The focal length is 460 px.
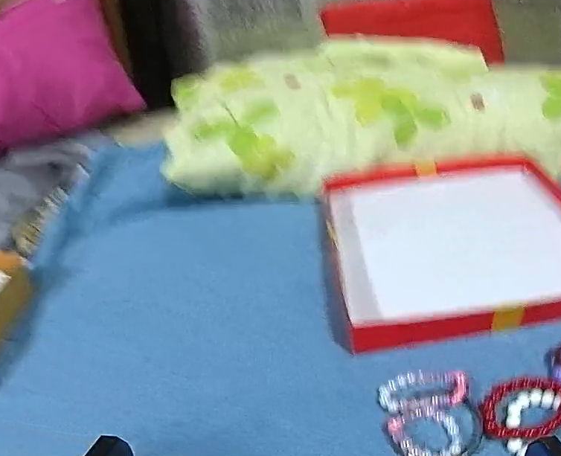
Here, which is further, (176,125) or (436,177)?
(176,125)

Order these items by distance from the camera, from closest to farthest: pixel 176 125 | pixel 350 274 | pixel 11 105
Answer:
pixel 350 274, pixel 176 125, pixel 11 105

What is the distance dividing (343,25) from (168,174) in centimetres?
67.3

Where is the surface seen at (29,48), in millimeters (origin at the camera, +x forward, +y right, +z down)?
(759, -496, -373)

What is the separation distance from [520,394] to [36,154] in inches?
32.69

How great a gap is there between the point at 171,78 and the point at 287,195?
75.5 cm

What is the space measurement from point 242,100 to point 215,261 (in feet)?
0.81

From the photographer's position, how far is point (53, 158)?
0.76m

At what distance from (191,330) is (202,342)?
0.072ft

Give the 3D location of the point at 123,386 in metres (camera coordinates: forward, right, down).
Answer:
(0.355, -0.137, 0.129)

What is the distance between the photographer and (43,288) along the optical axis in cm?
52.3

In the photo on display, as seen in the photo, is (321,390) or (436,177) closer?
(321,390)

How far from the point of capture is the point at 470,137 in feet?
1.76

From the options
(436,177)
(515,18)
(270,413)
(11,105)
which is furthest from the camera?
(515,18)

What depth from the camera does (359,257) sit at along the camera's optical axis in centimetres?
44.7

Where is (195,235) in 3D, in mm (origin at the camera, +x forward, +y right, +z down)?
(561, -106, 8)

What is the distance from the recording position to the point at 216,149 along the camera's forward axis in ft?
1.89

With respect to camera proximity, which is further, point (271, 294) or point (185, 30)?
point (185, 30)

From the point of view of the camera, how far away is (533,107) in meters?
0.52

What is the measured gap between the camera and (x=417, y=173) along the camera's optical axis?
0.55 metres

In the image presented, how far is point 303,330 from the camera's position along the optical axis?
376 mm

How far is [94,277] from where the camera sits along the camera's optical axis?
52.1 centimetres

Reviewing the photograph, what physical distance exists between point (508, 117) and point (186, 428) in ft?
1.68
